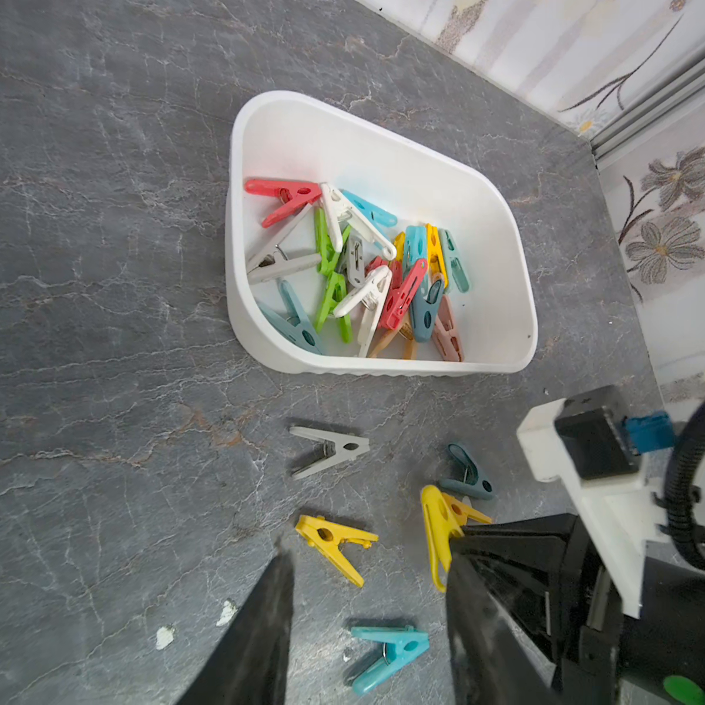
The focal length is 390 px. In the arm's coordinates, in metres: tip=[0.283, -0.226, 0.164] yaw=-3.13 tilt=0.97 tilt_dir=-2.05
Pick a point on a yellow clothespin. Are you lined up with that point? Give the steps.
Yellow clothespin: at (324, 534)
Where the gripper would land if it went straight down: (207, 531)
Offset right in the picture ≈ 0.069 m
Offset up in the picture ≈ -0.004 m
Picture right, in the arm's axes = (cos(yaw), sin(yaw)) = (cos(-3.13), sin(-3.13)) = (-1.000, -0.012)
Picture up, in the arm's axes = (-sin(yaw), cos(yaw)) = (0.012, -1.000)
Move = offset right × picture right + offset up × picture up = 0.069 × (-1.000, -0.012) + (-0.004) × (0.012, -1.000) = (-0.069, 0.003) m
New position = tip + move = (0.283, -0.226) + (-0.069, 0.003) = (0.214, -0.223) m
Distance to move = √((-0.069)² + 0.003²) = 0.069 m
Lined up (within 0.02 m)? 0.069 ≥ 0.02, so no
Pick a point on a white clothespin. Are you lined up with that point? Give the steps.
White clothespin: at (347, 446)
Where the gripper would land if it went straight down: (207, 531)
Offset right in the picture ≈ 0.082 m
Offset up in the picture ≈ 0.047 m
Picture right, in the arm's axes = (cos(yaw), sin(yaw)) = (cos(-3.13), sin(-3.13)) = (-1.000, -0.012)
Picture up, in the arm's axes = (-sin(yaw), cos(yaw)) = (0.012, -1.000)
Move = offset right × picture right + offset up × picture up = 0.082 × (-1.000, -0.012) + 0.047 × (0.012, -1.000) = (-0.081, -0.048) m
New position = tip + move = (0.283, -0.226) + (-0.081, -0.048) = (0.202, -0.274) m
Distance to move = √((-0.081)² + (-0.048)²) = 0.094 m
Lined up (within 0.02 m)? 0.094 ≥ 0.02, so no
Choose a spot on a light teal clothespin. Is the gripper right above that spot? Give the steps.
Light teal clothespin: at (406, 642)
Where the gripper would land if it went straight down: (207, 531)
Offset right in the picture ≈ 0.124 m
Offset up in the picture ≈ -0.064 m
Picture right, in the arm's axes = (cos(yaw), sin(yaw)) = (cos(-3.13), sin(-3.13)) = (-1.000, -0.012)
Picture up, in the arm's axes = (-sin(yaw), cos(yaw)) = (0.012, -1.000)
Move = offset right × picture right + offset up × picture up = 0.124 × (-1.000, -0.012) + (-0.064) × (0.012, -1.000) = (-0.125, 0.063) m
New position = tip + move = (0.283, -0.226) + (-0.125, 0.063) = (0.158, -0.163) m
Distance to move = √((-0.125)² + 0.063²) = 0.140 m
Lined up (within 0.02 m)? 0.140 ≥ 0.02, so no
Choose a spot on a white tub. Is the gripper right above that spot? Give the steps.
White tub: at (296, 140)
Where the gripper would land if it went straight down: (207, 531)
Offset right in the picture ≈ 0.018 m
Offset up in the picture ≈ 0.228 m
Picture right, in the arm's axes = (cos(yaw), sin(yaw)) = (cos(-3.13), sin(-3.13)) = (-1.000, -0.012)
Picture up, in the arm's axes = (-sin(yaw), cos(yaw)) = (0.012, -1.000)
Move = offset right × picture right + offset up × picture up = 0.018 × (-1.000, -0.012) + 0.228 × (0.012, -1.000) = (-0.015, -0.228) m
New position = tip + move = (0.283, -0.226) + (-0.015, -0.228) = (0.268, -0.454) m
Distance to move = √((-0.015)² + (-0.228)²) = 0.228 m
Lined up (within 0.02 m)? 0.228 ≥ 0.02, so no
